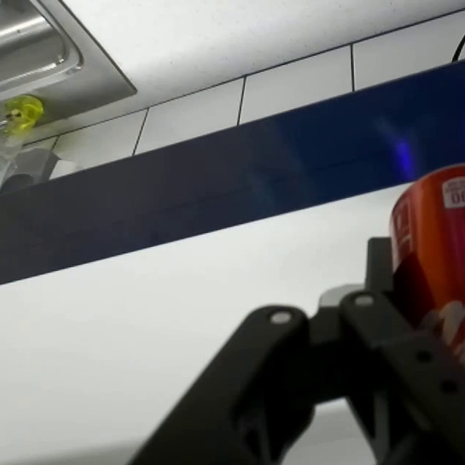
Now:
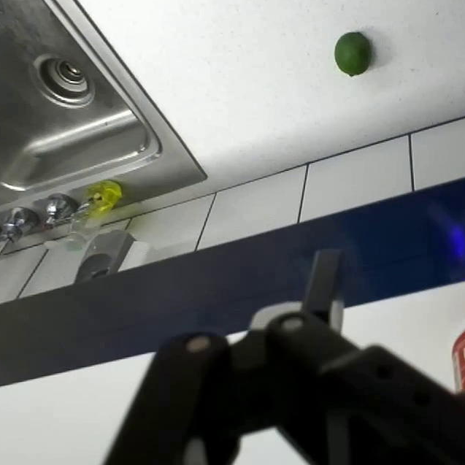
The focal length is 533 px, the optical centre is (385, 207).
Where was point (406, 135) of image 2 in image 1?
[348, 45]
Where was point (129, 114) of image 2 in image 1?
[43, 21]
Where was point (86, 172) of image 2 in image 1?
[0, 86]
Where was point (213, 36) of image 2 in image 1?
out of view
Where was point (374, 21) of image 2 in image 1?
out of view
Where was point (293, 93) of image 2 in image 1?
out of view
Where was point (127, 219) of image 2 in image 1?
[53, 137]
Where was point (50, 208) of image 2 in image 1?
out of view
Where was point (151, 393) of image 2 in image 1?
on the gripper
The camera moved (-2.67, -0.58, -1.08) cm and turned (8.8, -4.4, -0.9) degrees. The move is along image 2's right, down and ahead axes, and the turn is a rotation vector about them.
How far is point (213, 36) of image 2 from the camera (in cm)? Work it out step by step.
In image 1: out of view, so can't triangulate
Depth by eye ≈ 84.0 cm
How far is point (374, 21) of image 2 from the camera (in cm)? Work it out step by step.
In image 1: out of view, so can't triangulate
Depth by eye ≈ 82.7 cm
